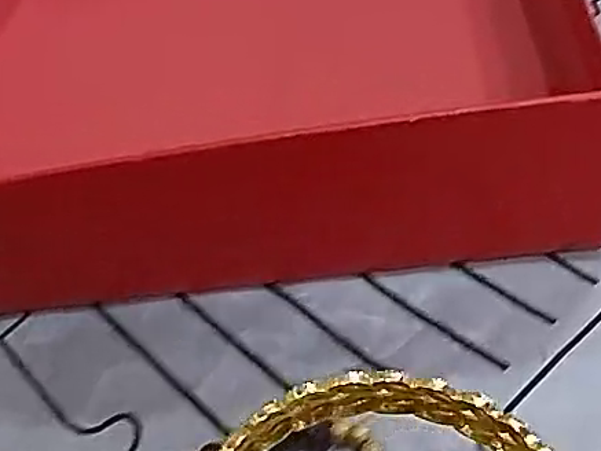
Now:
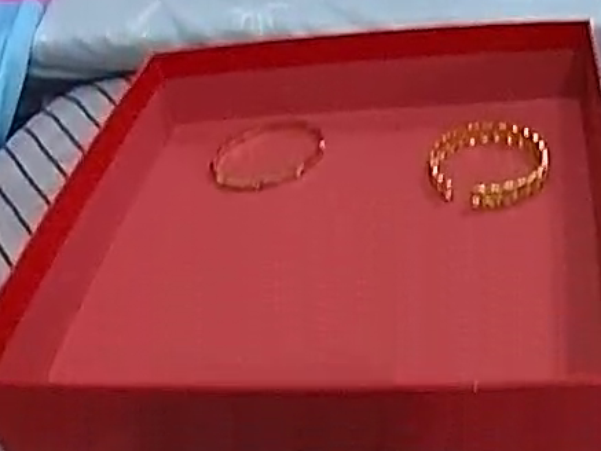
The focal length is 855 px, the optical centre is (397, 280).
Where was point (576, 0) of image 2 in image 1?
out of view
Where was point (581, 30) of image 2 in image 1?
out of view
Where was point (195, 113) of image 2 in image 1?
out of view
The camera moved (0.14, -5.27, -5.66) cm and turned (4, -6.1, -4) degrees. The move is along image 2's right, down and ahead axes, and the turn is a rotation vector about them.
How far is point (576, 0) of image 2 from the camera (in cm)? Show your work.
In image 1: out of view, so can't triangulate
Estimated depth ≈ 45.7 cm
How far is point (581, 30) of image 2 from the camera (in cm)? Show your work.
In image 1: out of view, so can't triangulate
Estimated depth ≈ 41.2 cm
